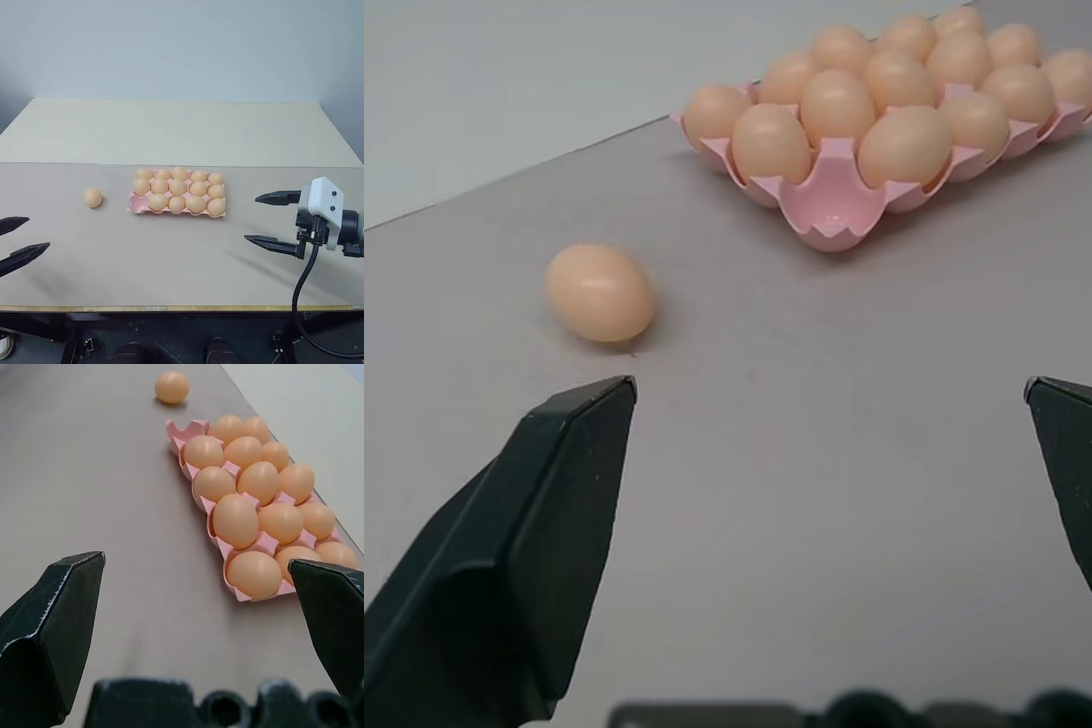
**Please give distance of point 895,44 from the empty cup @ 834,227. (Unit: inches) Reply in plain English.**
~6.0 inches

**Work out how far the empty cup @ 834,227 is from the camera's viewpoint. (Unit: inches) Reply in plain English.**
It's 11.4 inches away.

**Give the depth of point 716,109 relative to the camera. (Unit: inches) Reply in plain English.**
The depth is 12.1 inches.

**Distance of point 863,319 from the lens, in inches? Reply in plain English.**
Looks like 10.2 inches.

